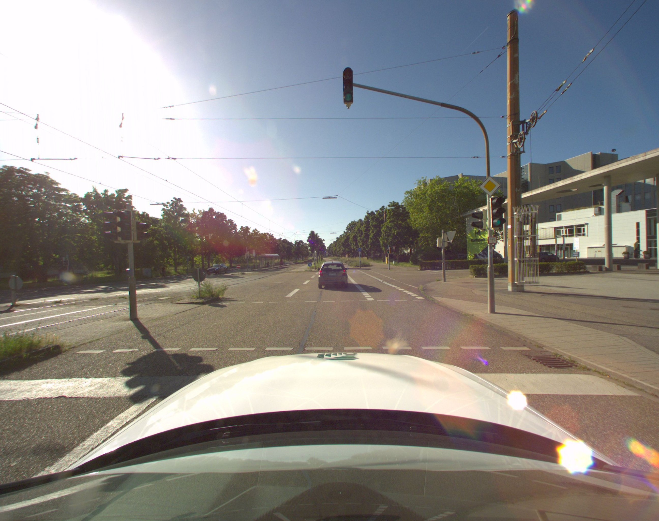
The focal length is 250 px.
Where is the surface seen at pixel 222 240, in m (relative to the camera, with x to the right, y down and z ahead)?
(-25.18, -4.20, 55.43)

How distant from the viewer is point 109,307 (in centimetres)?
961

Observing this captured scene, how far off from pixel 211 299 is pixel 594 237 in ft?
219

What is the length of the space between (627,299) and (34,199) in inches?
1793

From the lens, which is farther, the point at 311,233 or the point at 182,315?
the point at 311,233

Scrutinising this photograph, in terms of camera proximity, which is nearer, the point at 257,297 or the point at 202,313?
the point at 202,313

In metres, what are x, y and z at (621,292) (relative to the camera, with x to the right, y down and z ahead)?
(11.36, 1.29, 9.75)

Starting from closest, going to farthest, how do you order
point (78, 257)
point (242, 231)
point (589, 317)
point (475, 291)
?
point (589, 317) < point (475, 291) < point (78, 257) < point (242, 231)

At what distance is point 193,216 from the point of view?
61396 mm

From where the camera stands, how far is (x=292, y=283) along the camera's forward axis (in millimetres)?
17827

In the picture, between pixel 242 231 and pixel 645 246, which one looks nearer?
pixel 645 246

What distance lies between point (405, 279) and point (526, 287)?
7.95m

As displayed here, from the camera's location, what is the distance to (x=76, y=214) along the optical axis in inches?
1173

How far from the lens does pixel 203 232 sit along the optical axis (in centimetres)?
5449

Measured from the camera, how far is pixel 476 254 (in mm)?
35912

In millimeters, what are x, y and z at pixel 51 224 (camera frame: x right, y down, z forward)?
(-29473, -3534, 25705)

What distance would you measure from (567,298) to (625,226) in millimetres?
56051

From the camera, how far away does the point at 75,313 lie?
8.43 m

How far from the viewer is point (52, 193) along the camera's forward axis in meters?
27.6

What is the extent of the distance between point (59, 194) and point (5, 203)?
17.6 feet

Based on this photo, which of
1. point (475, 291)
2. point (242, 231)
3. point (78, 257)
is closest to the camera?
point (475, 291)

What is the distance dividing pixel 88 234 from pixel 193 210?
110ft

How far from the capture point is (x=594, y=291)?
10.0 m
